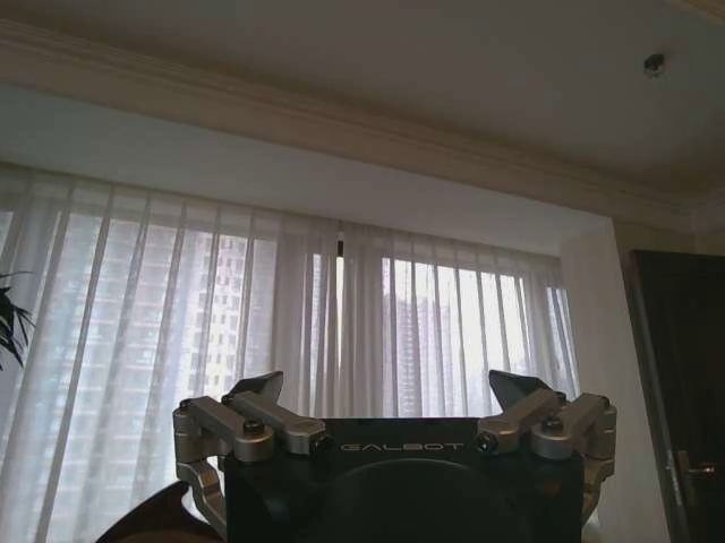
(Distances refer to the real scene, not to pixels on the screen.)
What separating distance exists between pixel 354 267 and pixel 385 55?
143.5cm

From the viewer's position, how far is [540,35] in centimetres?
162.4

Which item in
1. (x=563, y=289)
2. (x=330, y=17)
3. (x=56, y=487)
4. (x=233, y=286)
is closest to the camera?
(x=330, y=17)

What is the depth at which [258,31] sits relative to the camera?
1624mm

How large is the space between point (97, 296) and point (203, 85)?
1.228m

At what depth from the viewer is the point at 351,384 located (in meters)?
2.659

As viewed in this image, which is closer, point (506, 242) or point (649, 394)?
point (649, 394)

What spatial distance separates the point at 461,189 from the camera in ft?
7.490

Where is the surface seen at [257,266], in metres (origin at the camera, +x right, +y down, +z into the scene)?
(-0.640, -0.064, 2.644)

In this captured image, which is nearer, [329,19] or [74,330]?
[329,19]

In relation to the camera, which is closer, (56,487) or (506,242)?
(56,487)

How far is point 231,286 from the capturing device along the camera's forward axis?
254.8cm

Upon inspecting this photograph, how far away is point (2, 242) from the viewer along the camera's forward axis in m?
2.211

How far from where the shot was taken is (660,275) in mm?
2338

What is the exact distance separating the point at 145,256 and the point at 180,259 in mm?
179

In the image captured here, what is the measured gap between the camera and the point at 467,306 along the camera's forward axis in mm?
3157

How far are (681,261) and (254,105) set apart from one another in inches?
91.12

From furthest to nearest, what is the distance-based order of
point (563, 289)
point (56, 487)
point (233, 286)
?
1. point (563, 289)
2. point (233, 286)
3. point (56, 487)

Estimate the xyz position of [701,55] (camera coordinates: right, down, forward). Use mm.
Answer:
(1284, -848, 1704)

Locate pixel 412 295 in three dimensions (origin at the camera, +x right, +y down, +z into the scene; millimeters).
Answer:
(316, 126, 3017)

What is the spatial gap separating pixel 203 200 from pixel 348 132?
108.6 cm

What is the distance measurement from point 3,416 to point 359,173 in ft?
6.481

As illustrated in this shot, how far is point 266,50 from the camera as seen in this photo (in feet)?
5.622
